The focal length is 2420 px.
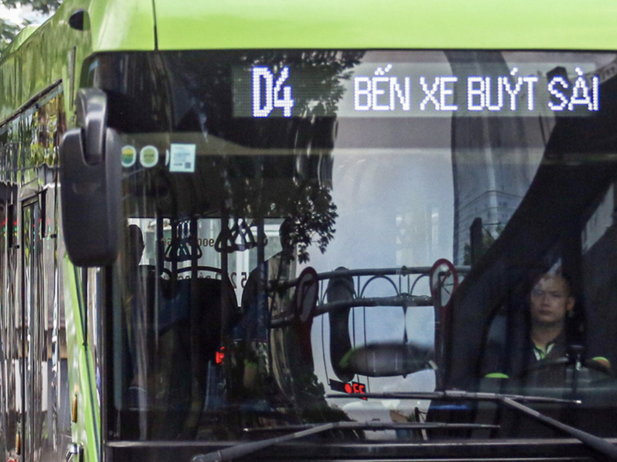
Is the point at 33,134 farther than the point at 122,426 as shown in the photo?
Yes

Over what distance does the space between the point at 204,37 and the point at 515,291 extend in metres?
1.55

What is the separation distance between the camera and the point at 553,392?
9.32 metres

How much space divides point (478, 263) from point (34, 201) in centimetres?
285

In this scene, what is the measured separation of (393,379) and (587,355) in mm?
774

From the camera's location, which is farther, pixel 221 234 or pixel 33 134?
pixel 33 134

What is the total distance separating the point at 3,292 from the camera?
13004 mm

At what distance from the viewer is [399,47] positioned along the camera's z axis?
947cm

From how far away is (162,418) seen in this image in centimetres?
920

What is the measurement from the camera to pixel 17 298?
481 inches

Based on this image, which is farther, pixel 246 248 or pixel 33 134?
pixel 33 134

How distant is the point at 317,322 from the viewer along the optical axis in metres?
9.21

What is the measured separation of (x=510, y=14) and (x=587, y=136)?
579 mm

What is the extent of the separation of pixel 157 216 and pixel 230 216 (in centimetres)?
28

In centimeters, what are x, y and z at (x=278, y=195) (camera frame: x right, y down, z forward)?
(-11, -14, 927)

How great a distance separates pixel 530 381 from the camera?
30.5 feet

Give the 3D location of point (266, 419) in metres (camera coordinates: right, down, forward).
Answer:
(-0.16, 0.72, 9.18)

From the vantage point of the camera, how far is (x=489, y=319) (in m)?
9.29

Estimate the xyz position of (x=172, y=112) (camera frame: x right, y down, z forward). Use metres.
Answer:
(-0.52, -0.46, 9.31)

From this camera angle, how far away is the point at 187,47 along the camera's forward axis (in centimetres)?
936

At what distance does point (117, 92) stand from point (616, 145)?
6.42 feet
